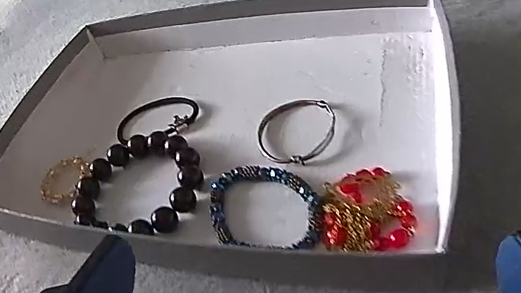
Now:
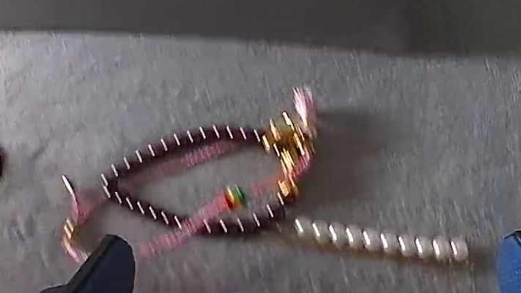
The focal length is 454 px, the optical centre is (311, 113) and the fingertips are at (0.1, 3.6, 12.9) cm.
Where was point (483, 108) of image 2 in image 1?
out of view
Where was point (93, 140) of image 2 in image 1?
out of view
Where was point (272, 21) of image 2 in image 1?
[295, 275]
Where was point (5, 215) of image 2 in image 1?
out of view
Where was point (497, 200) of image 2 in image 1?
out of view
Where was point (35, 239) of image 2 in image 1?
out of view
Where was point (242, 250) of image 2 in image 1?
out of view
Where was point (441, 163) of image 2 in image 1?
out of view
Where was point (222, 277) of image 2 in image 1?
out of view
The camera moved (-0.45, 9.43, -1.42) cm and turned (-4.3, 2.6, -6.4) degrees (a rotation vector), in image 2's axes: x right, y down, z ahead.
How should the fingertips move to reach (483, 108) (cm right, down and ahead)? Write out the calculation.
Same point in image 1: out of view, so can't triangulate
Depth ≈ 17.6 cm
Right of the camera ≈ 7.0 cm
Down from the camera ≈ -0.2 cm
Offset = (right, down, depth) - fingertips = (7.0, -0.2, 17.6) - (0.1, 3.6, 12.9) = (6.9, -3.8, 4.7) cm
Would the fingertips close on that exact spot? no
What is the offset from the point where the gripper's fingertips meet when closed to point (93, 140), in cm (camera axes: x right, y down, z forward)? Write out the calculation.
Same point in image 1: out of view, so can't triangulate
Depth ≈ 18.1 cm
Right of the camera ≈ -9.5 cm
Down from the camera ≈ 1.2 cm
Offset = (right, down, depth) - fingertips = (-9.5, 1.2, 18.1) - (0.1, 3.6, 12.9) = (-9.6, -2.4, 5.2) cm
Would the fingertips close on that exact spot? no
